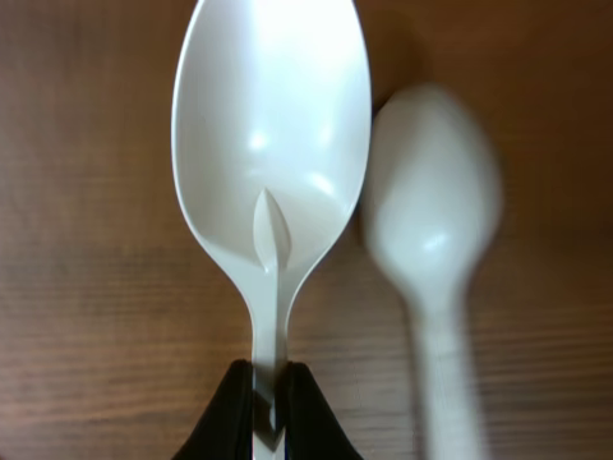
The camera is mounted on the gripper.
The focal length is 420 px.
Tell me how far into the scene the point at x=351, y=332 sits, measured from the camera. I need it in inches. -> 4.8in
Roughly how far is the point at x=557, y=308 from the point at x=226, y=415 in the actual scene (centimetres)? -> 11.4cm
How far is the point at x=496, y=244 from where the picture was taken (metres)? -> 0.127m
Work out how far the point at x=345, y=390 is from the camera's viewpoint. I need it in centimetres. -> 12.6cm
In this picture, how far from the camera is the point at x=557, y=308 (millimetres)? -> 135mm
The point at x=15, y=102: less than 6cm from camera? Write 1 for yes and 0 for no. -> 0
